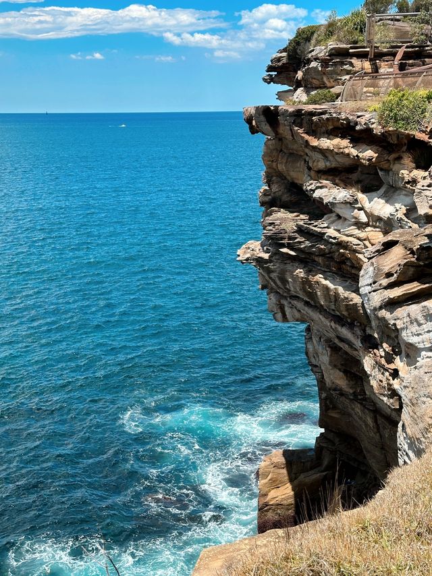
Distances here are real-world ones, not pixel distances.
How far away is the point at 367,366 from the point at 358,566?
11951mm

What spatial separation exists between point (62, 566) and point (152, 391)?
58.4 feet

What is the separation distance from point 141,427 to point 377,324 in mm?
24918

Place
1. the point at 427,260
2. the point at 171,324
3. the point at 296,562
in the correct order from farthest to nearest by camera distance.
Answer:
the point at 171,324 → the point at 427,260 → the point at 296,562

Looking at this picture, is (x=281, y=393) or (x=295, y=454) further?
(x=281, y=393)

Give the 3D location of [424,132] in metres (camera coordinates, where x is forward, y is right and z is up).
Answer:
(24.39, 8.20, 6.11)

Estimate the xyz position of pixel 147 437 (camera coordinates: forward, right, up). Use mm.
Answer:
(42906, -4744, -10377)

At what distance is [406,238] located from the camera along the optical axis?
22.4 meters

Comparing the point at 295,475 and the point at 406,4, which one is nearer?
the point at 295,475

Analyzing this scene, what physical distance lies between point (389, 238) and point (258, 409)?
2549 centimetres

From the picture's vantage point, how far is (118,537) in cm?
3422

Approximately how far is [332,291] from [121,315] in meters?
35.2

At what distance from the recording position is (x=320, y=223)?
1181 inches

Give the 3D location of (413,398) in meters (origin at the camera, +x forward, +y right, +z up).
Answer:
(20.28, 6.46, -3.60)

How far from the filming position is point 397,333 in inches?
869

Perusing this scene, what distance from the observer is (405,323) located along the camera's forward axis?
21.1m

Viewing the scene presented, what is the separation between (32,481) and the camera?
38406 millimetres

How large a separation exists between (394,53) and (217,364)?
27.5 m

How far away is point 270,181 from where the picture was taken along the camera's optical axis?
123ft

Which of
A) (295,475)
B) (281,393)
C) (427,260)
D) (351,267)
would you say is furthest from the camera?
(281,393)

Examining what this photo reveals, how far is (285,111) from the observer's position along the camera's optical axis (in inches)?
1262

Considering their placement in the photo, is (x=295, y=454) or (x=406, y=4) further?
(x=406, y=4)

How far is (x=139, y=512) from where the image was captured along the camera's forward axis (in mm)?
35969
